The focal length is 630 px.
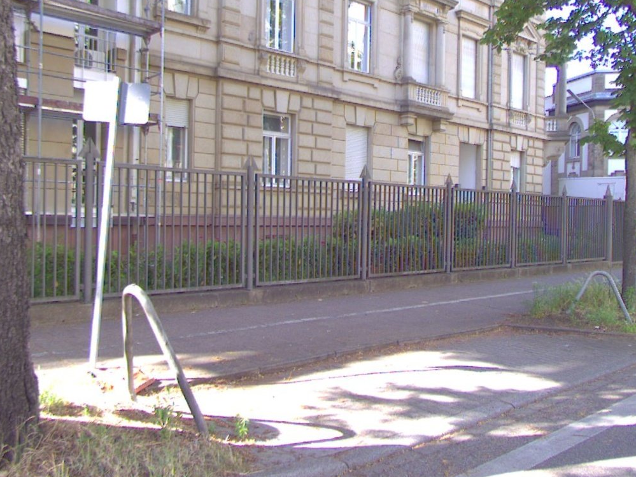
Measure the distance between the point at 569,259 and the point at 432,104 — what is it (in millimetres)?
7034

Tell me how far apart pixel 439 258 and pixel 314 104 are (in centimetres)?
664

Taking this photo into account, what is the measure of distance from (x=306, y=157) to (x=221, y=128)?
2.88 metres

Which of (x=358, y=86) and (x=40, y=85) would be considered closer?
(x=40, y=85)

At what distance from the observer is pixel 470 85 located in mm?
23639

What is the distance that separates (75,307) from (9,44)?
5084 millimetres

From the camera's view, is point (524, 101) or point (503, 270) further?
point (524, 101)

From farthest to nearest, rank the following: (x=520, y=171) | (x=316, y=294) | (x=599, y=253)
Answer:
(x=520, y=171) > (x=599, y=253) > (x=316, y=294)

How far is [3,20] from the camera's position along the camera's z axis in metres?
3.16

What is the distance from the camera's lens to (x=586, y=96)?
36.5 metres

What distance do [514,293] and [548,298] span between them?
77 centimetres

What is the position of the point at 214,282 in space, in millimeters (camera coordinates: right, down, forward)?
(-1801, 737, 11087)

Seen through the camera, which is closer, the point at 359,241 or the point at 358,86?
the point at 359,241

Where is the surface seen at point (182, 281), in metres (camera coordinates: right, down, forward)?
(-1.94, 0.58, 9.05)

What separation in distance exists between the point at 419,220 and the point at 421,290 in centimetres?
243

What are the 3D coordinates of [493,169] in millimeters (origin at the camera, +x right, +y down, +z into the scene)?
(6772, -2585, 24389)

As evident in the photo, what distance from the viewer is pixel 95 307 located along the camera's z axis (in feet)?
26.4

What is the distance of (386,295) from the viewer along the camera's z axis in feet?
35.6

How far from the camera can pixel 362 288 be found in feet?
37.0

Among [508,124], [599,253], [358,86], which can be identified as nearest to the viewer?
[599,253]

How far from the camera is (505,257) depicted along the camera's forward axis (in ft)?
49.9

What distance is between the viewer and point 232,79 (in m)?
16.2

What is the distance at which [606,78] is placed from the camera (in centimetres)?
3526
